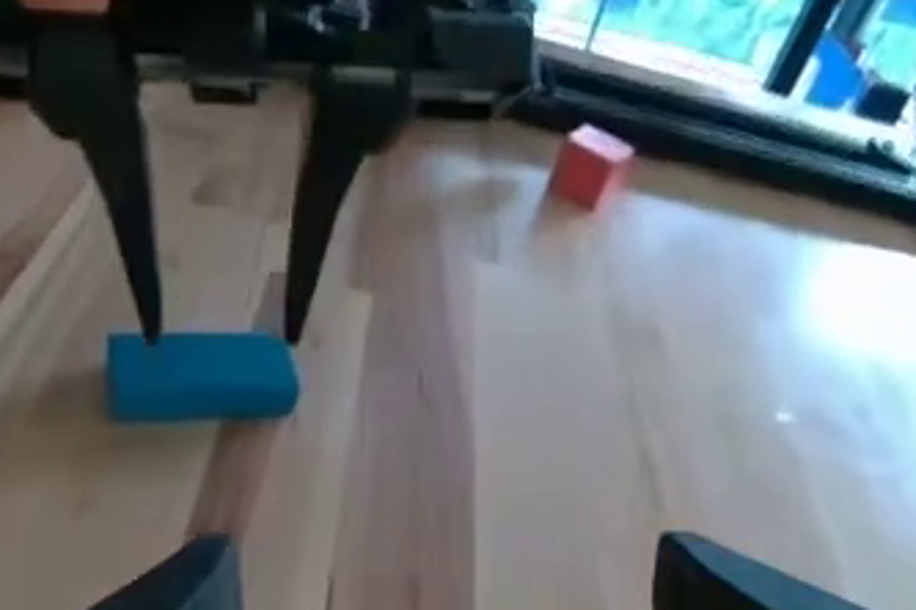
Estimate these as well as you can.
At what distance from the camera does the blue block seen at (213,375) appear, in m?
0.294 m.
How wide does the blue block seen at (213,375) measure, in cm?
3.0 cm.
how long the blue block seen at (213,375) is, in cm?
6.0 cm.
